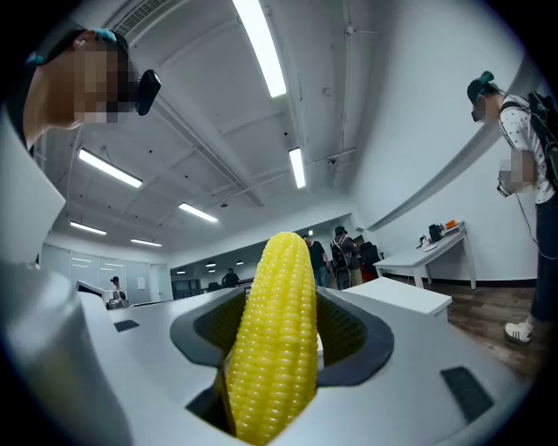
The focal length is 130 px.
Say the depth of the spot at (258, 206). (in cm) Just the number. 465.3
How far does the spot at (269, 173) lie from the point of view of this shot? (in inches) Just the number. 132.0
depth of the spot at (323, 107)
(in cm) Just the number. 183.0
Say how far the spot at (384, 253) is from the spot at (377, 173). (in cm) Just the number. 210.7
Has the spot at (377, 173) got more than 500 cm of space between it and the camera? no
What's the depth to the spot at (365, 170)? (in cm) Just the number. 257.9
